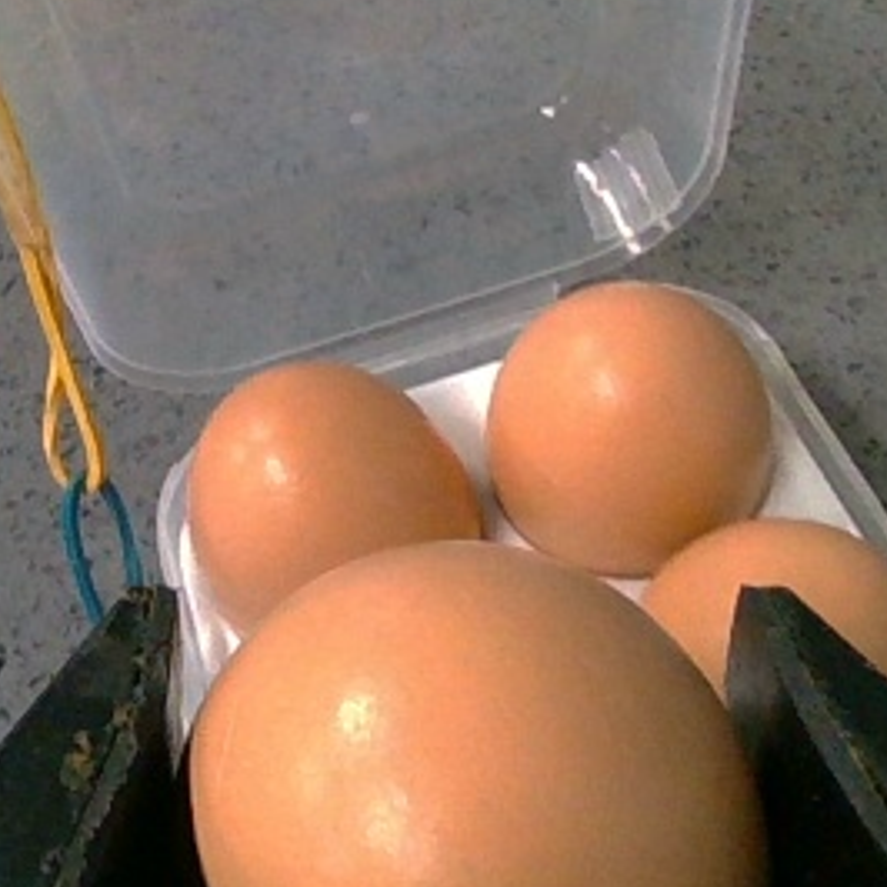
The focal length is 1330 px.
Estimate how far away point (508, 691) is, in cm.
8.1
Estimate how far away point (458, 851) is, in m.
0.076
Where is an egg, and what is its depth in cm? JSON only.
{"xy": [475, 811], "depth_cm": 7.7}
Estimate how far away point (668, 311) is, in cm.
18.5
